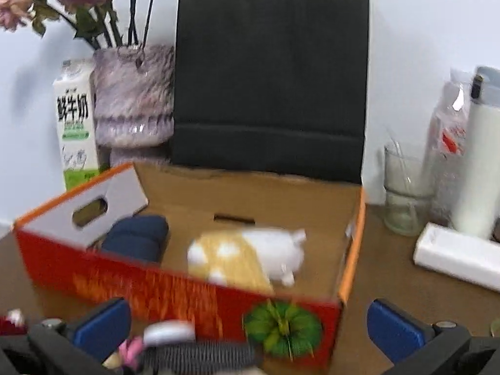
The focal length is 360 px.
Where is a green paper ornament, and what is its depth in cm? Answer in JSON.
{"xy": [281, 328], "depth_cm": 24.8}
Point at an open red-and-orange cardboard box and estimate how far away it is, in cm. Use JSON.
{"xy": [133, 278], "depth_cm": 27.7}
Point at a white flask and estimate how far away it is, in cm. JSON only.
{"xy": [482, 155], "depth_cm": 36.5}
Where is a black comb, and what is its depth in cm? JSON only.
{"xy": [200, 354], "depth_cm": 20.5}
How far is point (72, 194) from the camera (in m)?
0.401
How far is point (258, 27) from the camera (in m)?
0.416
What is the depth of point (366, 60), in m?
0.379
